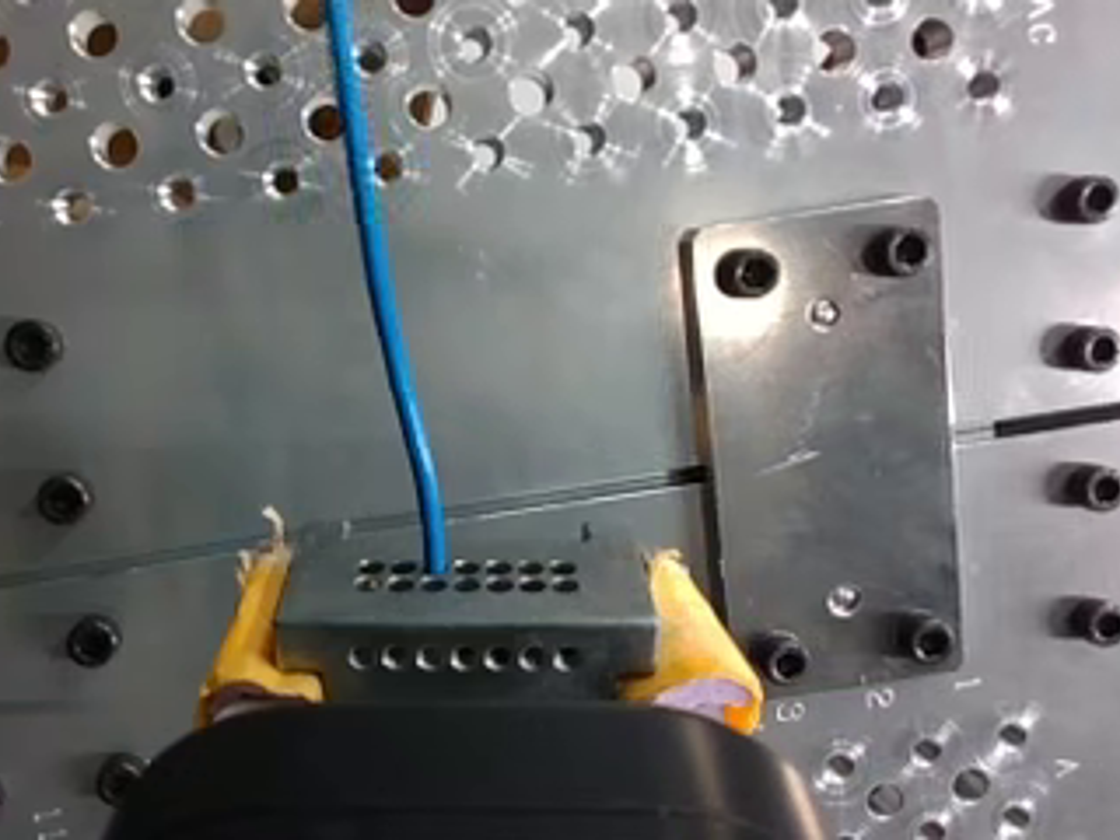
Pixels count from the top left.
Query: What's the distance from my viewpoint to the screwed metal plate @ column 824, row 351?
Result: 0.211 m.
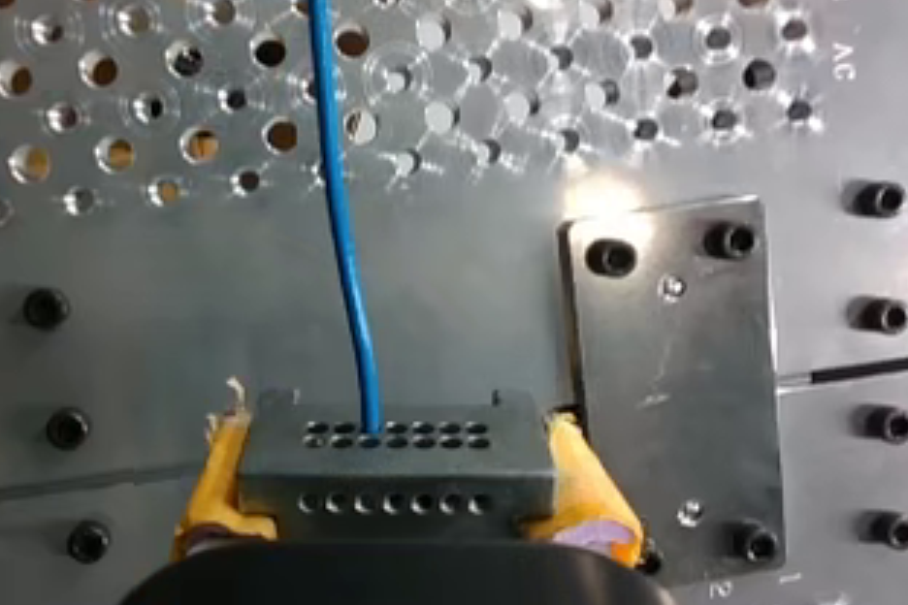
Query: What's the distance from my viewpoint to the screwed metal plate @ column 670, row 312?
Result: 0.221 m.
